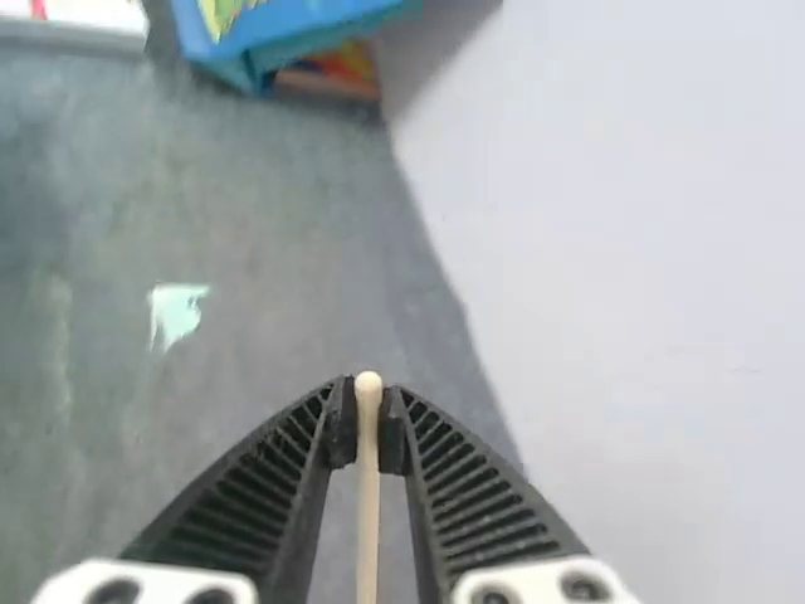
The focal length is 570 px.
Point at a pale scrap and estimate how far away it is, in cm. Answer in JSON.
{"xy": [177, 313], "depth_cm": 37.0}
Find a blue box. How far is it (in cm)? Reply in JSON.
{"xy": [278, 25], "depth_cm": 45.0}
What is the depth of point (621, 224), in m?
0.422
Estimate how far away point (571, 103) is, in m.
0.443
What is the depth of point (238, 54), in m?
0.446
